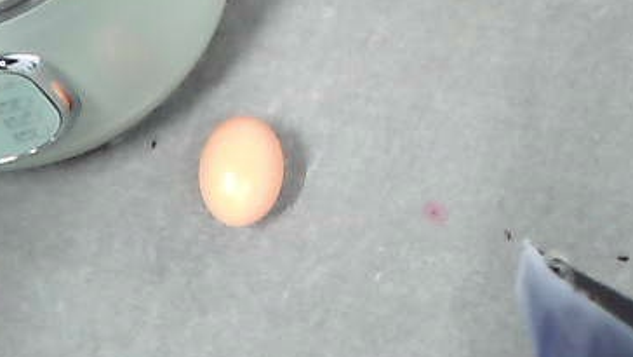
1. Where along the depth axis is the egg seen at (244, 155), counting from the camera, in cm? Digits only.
38.9
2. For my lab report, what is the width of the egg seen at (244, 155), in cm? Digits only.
4.3
